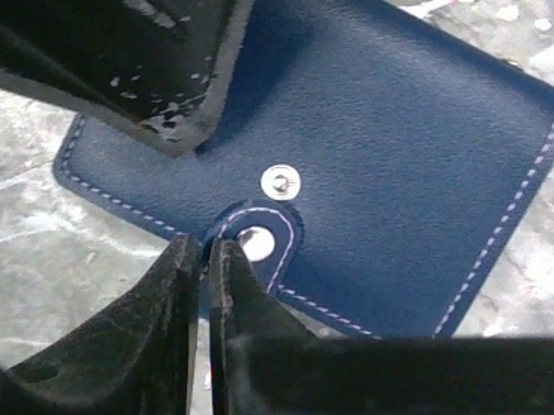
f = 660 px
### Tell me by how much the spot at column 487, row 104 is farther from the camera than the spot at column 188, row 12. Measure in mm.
43 millimeters.

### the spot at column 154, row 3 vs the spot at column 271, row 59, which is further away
The spot at column 271, row 59.

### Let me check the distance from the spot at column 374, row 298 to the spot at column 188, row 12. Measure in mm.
82 millimeters.

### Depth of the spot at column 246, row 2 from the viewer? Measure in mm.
109 millimeters.

